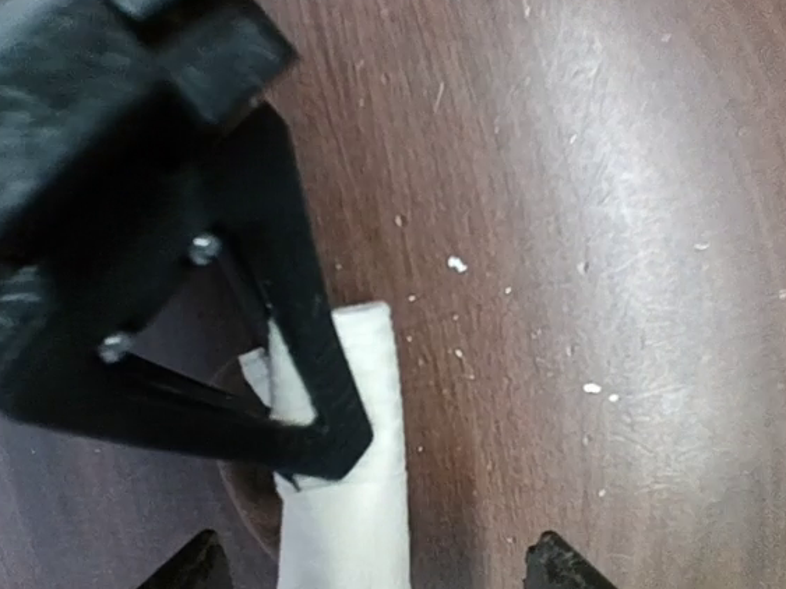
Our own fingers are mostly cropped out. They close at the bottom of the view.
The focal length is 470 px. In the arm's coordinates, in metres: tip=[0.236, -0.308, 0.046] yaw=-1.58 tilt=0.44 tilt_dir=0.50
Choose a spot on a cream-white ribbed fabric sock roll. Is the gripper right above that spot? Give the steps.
Cream-white ribbed fabric sock roll: at (342, 585)
Spot straight below the gripper: (394, 523)
Offset right in the image ≈ -0.012 m
Offset up in the image ≈ -0.014 m
Image right, in the arm's axes = (cos(yaw), sin(yaw)) = (cos(-1.58), sin(-1.58)) = (-0.009, -1.000)
Image up, in the arm's axes = (-sin(yaw), cos(yaw)) = (1.000, -0.009)
Move = offset right × image right + offset up × image up = -0.012 × (-0.009, -1.000) + (-0.014) × (1.000, -0.009) = (-0.014, 0.012) m
New position = tip + move = (0.236, -0.308) + (-0.014, 0.012) = (0.222, -0.296) m
Length of the move = √((-0.014)² + 0.012²) = 0.018 m
Lined up (within 0.02 m)? 0.018 < 0.02, so yes
